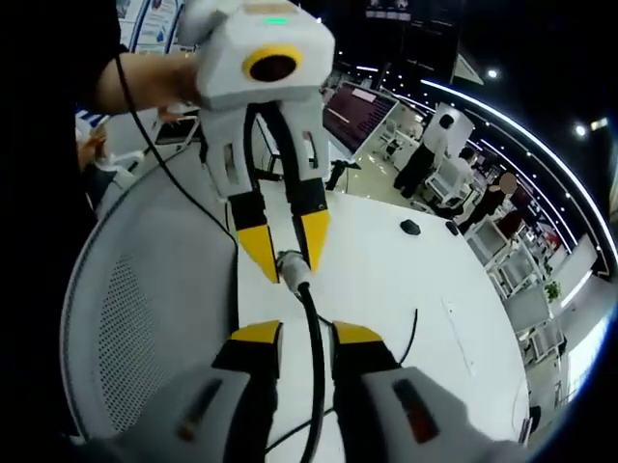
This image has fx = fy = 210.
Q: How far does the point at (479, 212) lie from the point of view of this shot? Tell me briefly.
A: Relative to the camera, the point at (479, 212) sits at a depth of 1.801 meters.
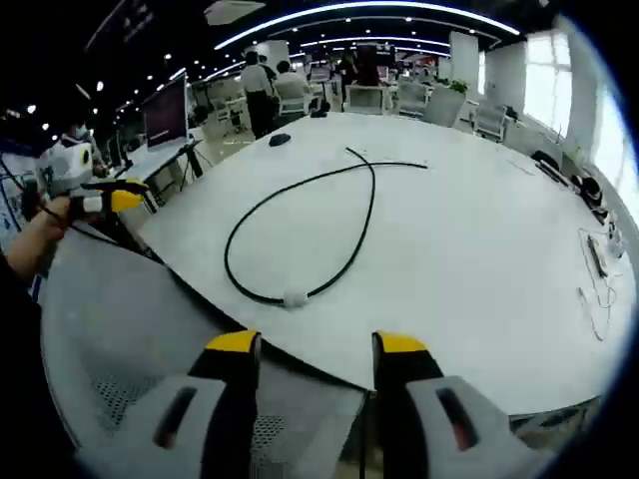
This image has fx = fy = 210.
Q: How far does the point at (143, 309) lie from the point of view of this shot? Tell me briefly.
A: Relative to the camera, the point at (143, 309) sits at a depth of 0.201 meters.
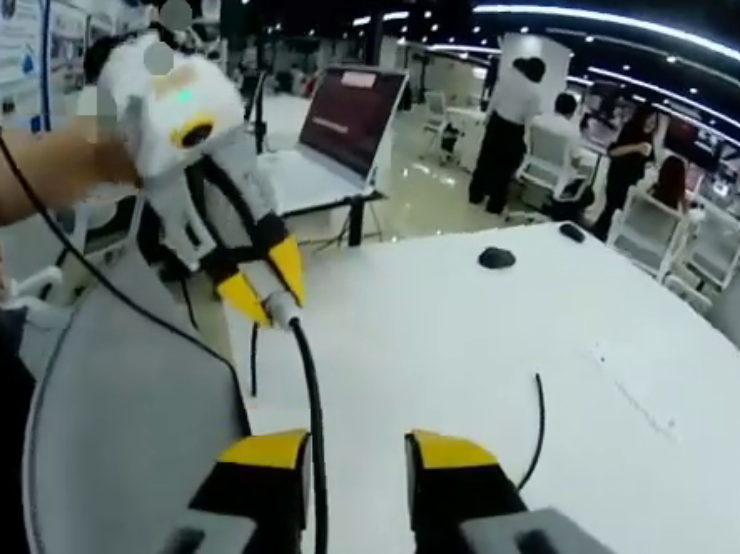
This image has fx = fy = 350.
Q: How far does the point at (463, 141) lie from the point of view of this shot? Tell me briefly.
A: Relative to the camera, the point at (463, 141) sits at a depth of 4.045 meters.
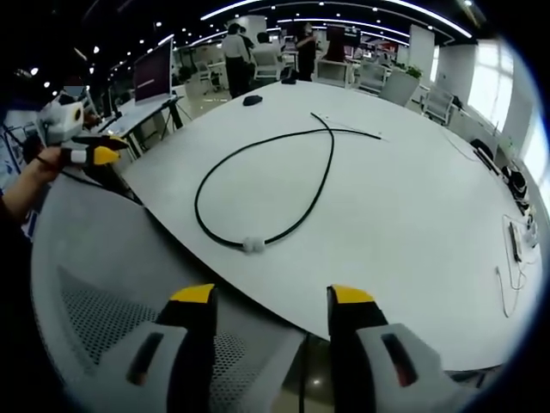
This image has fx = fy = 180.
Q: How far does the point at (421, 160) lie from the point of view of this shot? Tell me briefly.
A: Relative to the camera, the point at (421, 160) sits at a depth of 0.411 meters.
